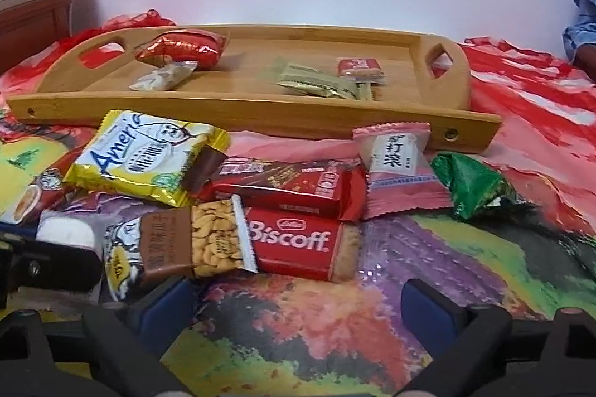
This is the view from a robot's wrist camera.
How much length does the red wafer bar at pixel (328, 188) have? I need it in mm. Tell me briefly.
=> 79mm, roughly.
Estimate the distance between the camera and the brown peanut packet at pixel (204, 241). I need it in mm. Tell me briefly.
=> 174mm.
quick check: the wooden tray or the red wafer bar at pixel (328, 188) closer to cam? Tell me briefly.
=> The red wafer bar, by the look of it.
